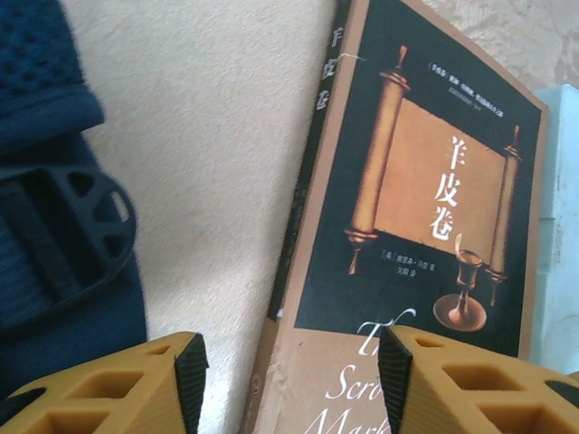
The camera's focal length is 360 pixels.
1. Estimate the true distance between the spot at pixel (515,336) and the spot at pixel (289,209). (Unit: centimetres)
Looks like 15.8 cm.
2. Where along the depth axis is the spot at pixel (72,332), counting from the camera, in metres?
About 0.076 m from the camera.
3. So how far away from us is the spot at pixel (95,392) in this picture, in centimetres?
7.0 cm from the camera.
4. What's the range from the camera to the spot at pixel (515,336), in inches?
Looks like 7.9 in.
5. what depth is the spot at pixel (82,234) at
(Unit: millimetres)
The camera is 74 mm from the spot at pixel (82,234).
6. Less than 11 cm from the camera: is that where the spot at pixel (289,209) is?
no
